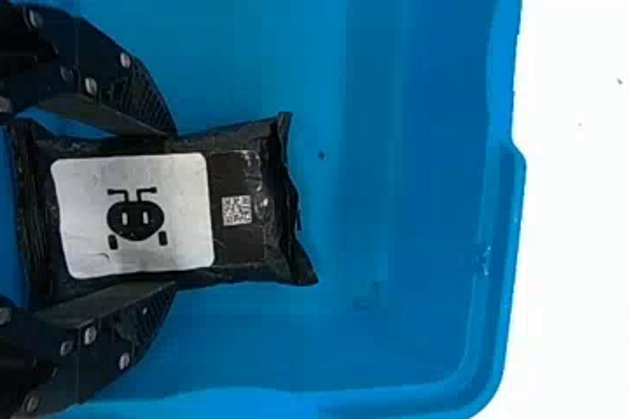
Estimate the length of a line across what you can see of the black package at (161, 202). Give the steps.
True size: about 13.6 cm
Endpoints: (17, 214), (296, 191)
Size in pixels = sqrt((296 - 17)^2 + (214 - 191)^2) = 280 px
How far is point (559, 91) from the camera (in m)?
0.26
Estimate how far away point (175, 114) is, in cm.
19.7
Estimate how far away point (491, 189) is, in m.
0.17
